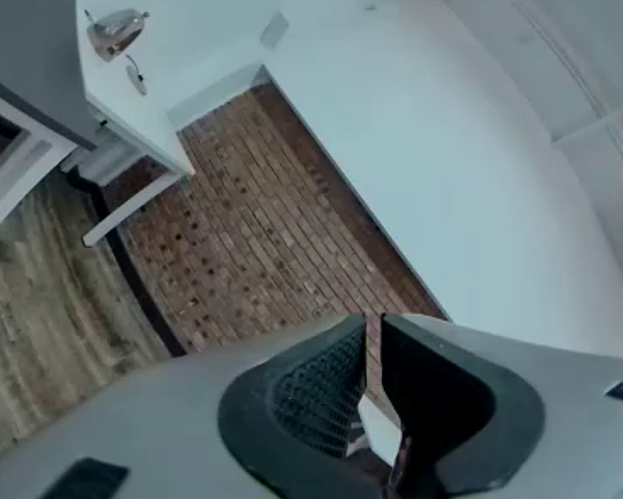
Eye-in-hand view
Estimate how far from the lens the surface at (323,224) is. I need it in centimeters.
About 138.1 cm.
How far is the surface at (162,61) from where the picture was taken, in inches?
39.6 in or so.
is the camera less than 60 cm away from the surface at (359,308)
No.
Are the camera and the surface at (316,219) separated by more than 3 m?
No.
